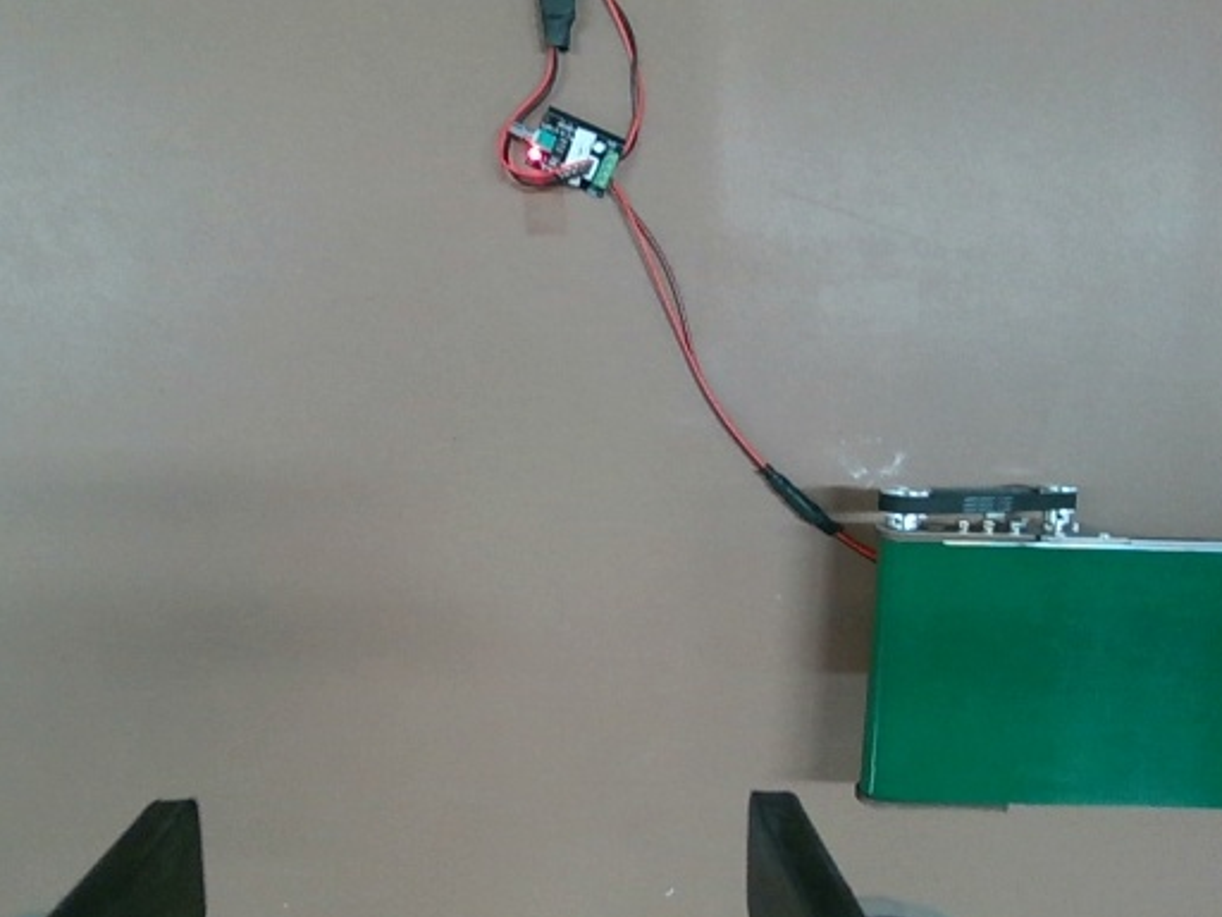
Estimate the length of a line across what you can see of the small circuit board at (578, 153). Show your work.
Real size ~ 4.9 cm
Opposite edges: (538, 134), (615, 172)
Size in the image = sqrt((615 - 538)**2 + (172 - 134)**2) = 86 px
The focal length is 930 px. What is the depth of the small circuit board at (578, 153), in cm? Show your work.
Depth = focal length * real size / size in the image = 930 * 4.9 / 86 = 53.0 cm
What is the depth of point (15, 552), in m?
0.570
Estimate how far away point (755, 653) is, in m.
0.577
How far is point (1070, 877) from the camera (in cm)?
59.6
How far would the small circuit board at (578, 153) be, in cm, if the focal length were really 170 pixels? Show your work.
Depth = focal length * real size / size in the image = 170 * 4.9 / 86 = 9.7 cm
